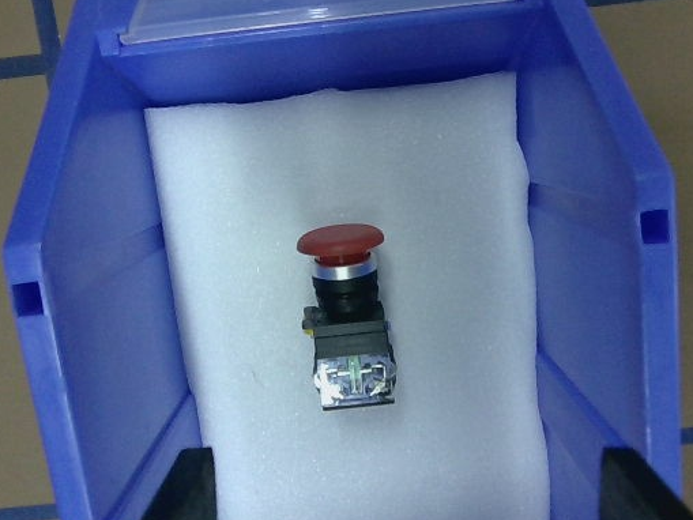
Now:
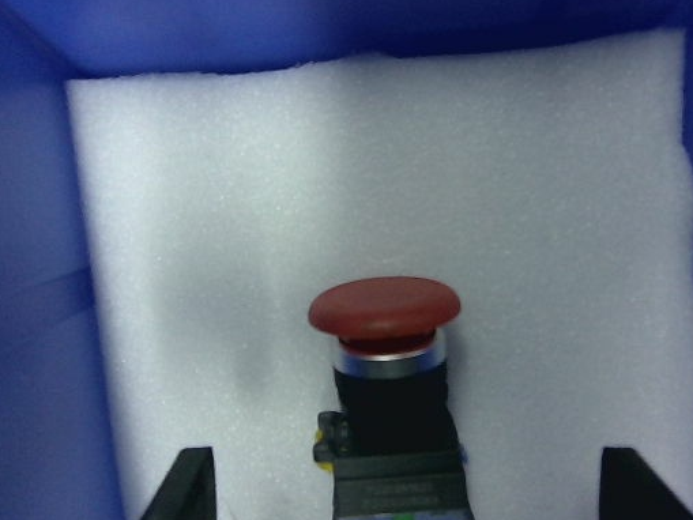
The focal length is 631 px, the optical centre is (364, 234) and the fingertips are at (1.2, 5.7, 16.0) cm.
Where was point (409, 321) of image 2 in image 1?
[353, 246]
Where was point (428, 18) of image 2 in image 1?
[362, 70]
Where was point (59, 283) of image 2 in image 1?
[144, 235]
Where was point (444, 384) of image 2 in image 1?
[375, 284]
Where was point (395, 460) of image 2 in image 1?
[348, 326]
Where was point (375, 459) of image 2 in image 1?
[337, 326]
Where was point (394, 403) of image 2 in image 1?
[346, 294]
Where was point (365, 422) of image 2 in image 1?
[331, 306]
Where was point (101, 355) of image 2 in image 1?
[170, 278]
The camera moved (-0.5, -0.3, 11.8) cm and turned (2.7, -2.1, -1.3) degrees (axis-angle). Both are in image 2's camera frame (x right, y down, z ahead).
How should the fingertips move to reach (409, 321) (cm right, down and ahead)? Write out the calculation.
Match in image 1: (353, 246)
Lens distortion: small
Without the rotation = (353, 246) rotated by (-2.7, 2.1, 1.3) degrees = (376, 276)
Parallax in y = 276 − 321 = -45 px
Pixels from centre = 276 − 234 = 42 px
Depth = (focal length × move down − pixels from centre × move ahead) ÷ parallax = (631 × (-0.3) − 42 × 11.8) ÷ (-45) = (-189.3 − 495.6) ÷ (-45) = -684.9 ÷ (-45) = 15.2 cm
Right of the camera = (x − centre x) × depth ÷ focal length = (409 − 364) × 15.2 ÷ 631 = 1.1 cm
Down from the camera = (y − centre y) × depth ÷ focal length = (321 − 234) × 15.2 ÷ 631 = 2.1 cm
Offset = (right, down, depth) − fingertips = (1.1, 2.1, 15.2) − (1.2, 5.7, 16.0) = (-0.1, -3.6, -0.8) cm
Would the fingertips close on that exact spot? no
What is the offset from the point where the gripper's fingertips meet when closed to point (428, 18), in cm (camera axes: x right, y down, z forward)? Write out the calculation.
Match in image 1: (362, 70)
Lens distortion: small
Without the rotation = (362, 70) rotated by (-2.7, 2.1, 1.3) degrees = (388, 102)
Parallax in y = 102 − 18 = 84 px
Pixels from centre = 102 − 234 = -132 px
Depth = (focal length × move down − pixels from centre × move ahead) ÷ parallax = (631 × (-0.3) − (-132) × 11.8) ÷ 84 = (-189.3 − (-1557.6)) ÷ 84 = 1368.3 ÷ 84 = 16.3 cm
Right of the camera = (x − centre x) × depth ÷ focal length = (428 − 364) × 16.3 ÷ 631 = 1.7 cm
Down from the camera = (y − centre y) × depth ÷ focal length = (18 − 234) × 16.3 ÷ 631 = -5.6 cm
Offset = (right, down, depth) − fingertips = (1.7, -5.6, 16.3) − (1.2, 5.7, 16.0) = (0.5, -11.3, 0.3) cm
Would the fingertips close on that exact spot? no
